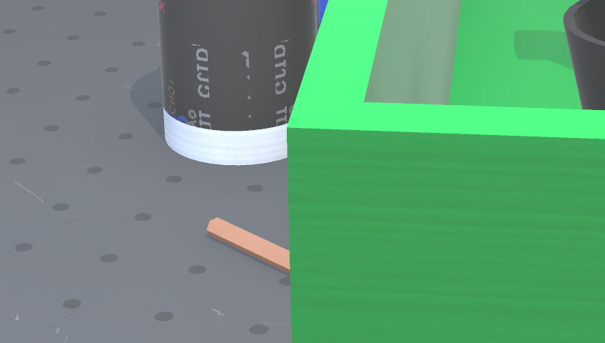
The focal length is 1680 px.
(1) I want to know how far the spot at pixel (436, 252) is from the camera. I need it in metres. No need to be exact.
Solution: 0.30m
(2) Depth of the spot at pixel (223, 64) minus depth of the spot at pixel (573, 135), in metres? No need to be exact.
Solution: 0.37m
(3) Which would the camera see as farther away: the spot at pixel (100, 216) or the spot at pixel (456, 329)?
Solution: the spot at pixel (100, 216)
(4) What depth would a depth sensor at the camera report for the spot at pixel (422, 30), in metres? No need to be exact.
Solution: 0.49m
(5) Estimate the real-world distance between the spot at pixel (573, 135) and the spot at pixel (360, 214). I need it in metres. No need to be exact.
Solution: 0.04m
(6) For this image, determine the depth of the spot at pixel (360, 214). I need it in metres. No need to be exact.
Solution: 0.30m
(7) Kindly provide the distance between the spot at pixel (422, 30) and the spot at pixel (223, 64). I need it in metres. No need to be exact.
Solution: 0.18m
